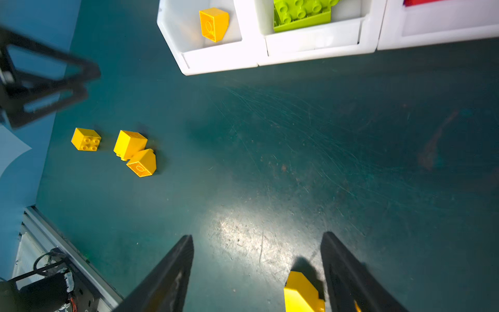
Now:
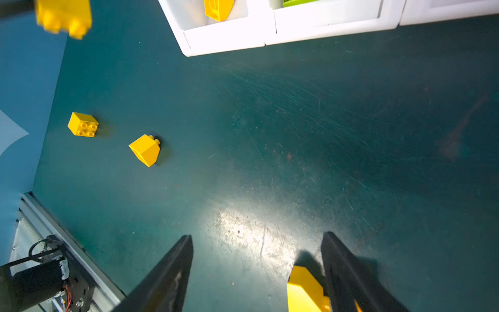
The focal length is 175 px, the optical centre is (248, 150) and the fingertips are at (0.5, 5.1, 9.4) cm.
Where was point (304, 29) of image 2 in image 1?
[293, 52]
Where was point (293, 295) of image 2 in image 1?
[290, 299]
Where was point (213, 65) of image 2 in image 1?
[211, 82]
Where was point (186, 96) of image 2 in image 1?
[186, 111]
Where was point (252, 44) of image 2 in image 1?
[246, 64]
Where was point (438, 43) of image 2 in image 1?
[413, 64]
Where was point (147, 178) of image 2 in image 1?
[149, 190]
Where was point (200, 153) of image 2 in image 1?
[199, 165]
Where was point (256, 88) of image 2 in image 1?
[252, 104]
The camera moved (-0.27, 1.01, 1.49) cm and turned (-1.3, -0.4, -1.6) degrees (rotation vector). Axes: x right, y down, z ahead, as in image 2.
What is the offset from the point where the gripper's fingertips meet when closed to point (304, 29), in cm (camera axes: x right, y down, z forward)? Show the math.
Same point in image 1: (293, 52)
Lens distortion: small
Without the rotation = (293, 52) rotated by (1.3, 0.4, 1.6) degrees = (298, 48)
Parallax in y = 48 - 29 = 19 px
Pixels from centre = 48 - 150 = -102 px
Depth = (focal length * move down - pixels from centre * move ahead) / parallax = (175 * 1.01 - (-102) * 1.49) / 19 = (176.75 - (-151.98)) / 19 = 328.73 / 19 = 17.3 cm
Right of the camera ~ 5.5 cm
Down from the camera ~ -11.1 cm
From the fingertips = (right, down, depth) - fingertips = (5.5, -11.1, 17.3) - (0.5, 5.1, 9.4) = (5.0, -16.2, 7.9) cm
Between the fingers? no
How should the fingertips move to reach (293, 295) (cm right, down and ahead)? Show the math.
Same point in image 1: (290, 299)
Lens distortion: small
Without the rotation = (290, 299) rotated by (1.3, 0.4, 1.6) degrees = (286, 294)
Parallax in x = 286 - 293 = -7 px, too small to triangulate
Depth by eye ~ 15.9 cm
Right of the camera ~ 4.1 cm
Down from the camera ~ 12.4 cm
From the fingertips = (right, down, depth) - fingertips = (4.1, 12.4, 15.9) - (0.5, 5.1, 9.4) = (3.6, 7.3, 6.5) cm
Between the fingers? no
